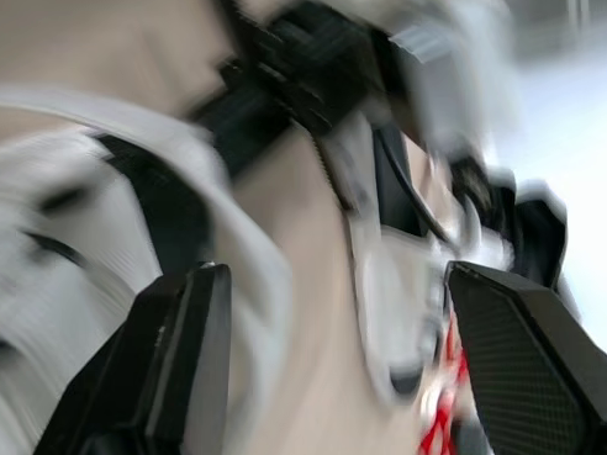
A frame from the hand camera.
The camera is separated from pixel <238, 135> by 17 cm.
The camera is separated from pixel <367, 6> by 16 cm.
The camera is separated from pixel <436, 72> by 15 cm.
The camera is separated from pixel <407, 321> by 41 cm.
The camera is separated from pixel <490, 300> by 9 cm.
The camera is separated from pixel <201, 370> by 7 cm.
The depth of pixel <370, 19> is 15 cm.
